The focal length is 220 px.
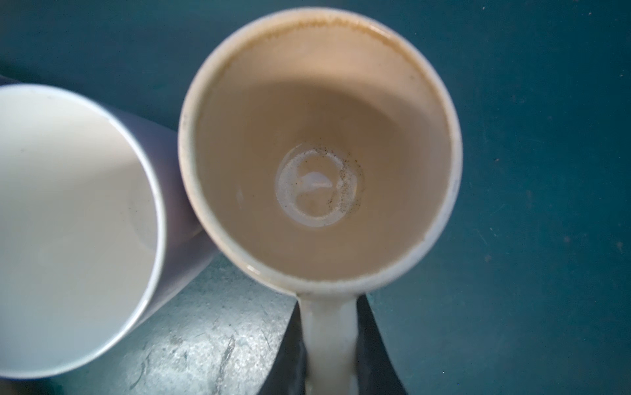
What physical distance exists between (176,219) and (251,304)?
0.108 metres

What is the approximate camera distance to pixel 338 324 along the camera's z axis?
0.216 feet

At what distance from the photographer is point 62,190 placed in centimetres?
10.3

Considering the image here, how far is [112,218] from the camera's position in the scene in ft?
0.416

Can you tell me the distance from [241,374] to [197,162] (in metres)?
0.161

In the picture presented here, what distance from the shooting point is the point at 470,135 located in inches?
6.35

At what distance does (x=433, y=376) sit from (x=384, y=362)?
14.2 cm

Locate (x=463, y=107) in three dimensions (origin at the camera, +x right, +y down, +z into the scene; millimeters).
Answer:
(106, -49, 162)

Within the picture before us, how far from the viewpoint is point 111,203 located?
0.128 metres

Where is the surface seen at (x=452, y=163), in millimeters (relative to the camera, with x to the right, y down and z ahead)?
(40, -5, 65)

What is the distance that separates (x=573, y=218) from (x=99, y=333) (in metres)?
0.277

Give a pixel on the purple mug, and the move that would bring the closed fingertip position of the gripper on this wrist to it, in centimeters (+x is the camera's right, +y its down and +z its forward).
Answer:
(67, 222), offset (-11.7, -3.1, 1.1)

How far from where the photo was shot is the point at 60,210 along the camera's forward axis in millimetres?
103

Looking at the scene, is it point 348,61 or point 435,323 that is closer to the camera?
point 348,61

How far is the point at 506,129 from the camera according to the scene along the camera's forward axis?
0.531 feet

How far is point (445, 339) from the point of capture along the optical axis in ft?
0.519
